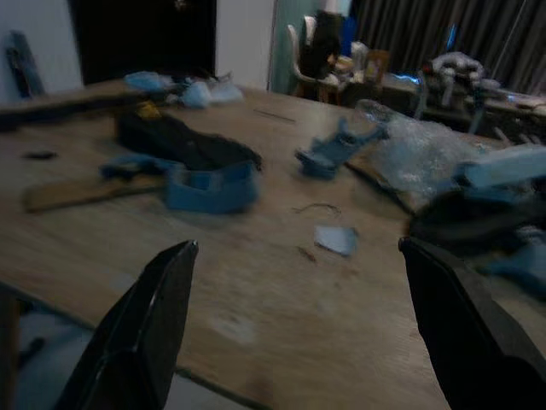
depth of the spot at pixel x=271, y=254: 29.8 cm.
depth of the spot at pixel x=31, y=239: 27.4 cm.
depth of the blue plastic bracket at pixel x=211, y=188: 34.6 cm.
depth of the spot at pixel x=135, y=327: 7.0 cm.
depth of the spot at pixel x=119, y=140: 46.3 cm.
